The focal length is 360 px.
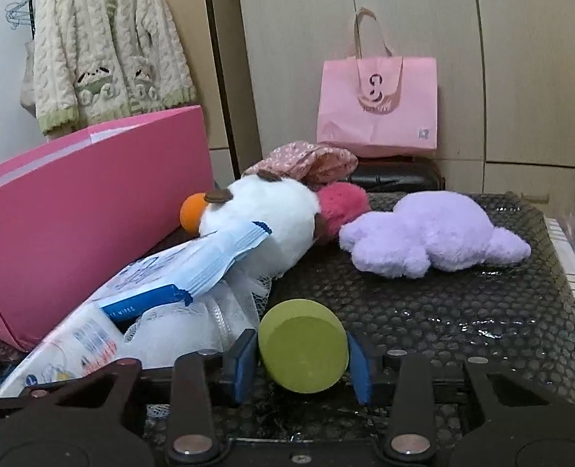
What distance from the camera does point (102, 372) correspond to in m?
0.08

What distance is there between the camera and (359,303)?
0.681ft

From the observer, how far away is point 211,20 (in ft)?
2.75

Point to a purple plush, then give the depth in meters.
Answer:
[430, 234], 0.211 meters

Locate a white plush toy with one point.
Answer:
(267, 214)

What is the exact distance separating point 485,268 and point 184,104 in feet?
3.94

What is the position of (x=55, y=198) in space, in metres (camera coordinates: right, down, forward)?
(-0.161, -0.026, 0.220)

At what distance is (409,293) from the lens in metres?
0.21

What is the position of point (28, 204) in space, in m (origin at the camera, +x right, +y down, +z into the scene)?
(-0.170, -0.022, 0.199)

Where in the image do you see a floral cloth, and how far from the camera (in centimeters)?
(311, 160), 27.4 centimeters

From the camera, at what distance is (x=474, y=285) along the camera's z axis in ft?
0.66

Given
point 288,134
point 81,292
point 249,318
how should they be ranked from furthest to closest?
point 288,134 → point 81,292 → point 249,318

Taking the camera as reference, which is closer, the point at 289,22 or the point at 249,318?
the point at 249,318

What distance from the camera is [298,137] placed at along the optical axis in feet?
3.69

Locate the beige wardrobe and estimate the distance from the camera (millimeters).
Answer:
[405,12], 856 millimeters

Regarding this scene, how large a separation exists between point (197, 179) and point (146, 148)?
87mm

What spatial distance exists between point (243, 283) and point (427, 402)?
132 millimetres

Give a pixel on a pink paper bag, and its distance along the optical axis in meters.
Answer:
[378, 106], 0.890 meters

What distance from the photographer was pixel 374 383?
94mm

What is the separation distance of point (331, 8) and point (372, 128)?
396 mm

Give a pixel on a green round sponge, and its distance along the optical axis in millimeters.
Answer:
(304,348), 132 millimeters

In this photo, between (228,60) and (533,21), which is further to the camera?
(228,60)

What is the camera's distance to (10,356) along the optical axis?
195 mm
